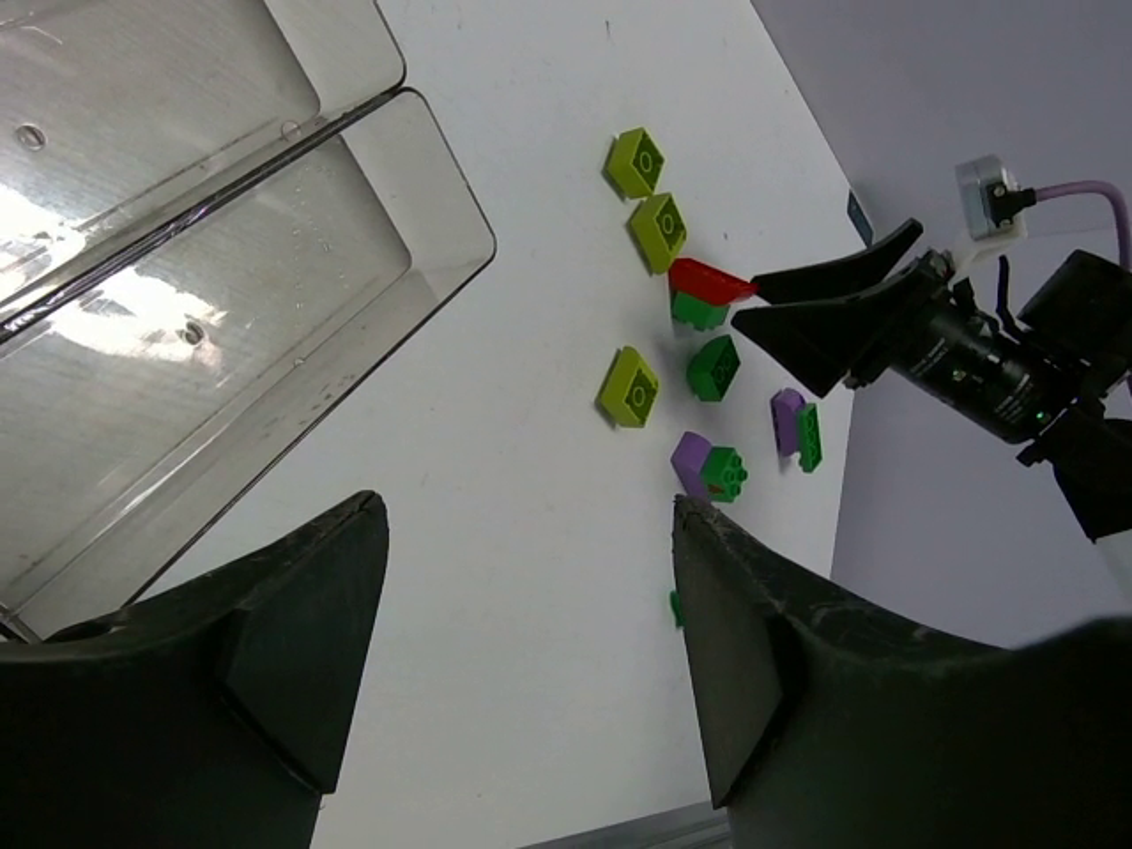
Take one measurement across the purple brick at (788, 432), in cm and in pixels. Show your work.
Real span ≈ 6.6 cm
Opposite edges: (788, 390), (788, 455)
Apparent span = 455 - 390 = 65 px
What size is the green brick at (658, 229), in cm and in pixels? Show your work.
Real span ≈ 4.6 cm
Opposite edges: (644, 200), (673, 258)
Apparent span = sqrt((673 - 644)^2 + (258 - 200)^2) = 65 px
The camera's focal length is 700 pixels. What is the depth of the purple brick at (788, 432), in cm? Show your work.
Distance = focal length * real span / apparent span = 700 * 6.6 / 65 = 71.1 cm
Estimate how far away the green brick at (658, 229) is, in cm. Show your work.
Distance = focal length * real span / apparent span = 700 * 4.6 / 65 = 49.5 cm
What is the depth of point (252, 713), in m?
0.084
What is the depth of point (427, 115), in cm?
28.1
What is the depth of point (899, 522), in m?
0.862
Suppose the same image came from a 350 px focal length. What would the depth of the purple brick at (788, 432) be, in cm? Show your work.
Distance = focal length * real span / apparent span = 350 * 6.6 / 65 = 35.5 cm
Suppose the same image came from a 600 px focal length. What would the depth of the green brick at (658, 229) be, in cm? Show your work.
Distance = focal length * real span / apparent span = 600 * 4.6 / 65 = 42.5 cm
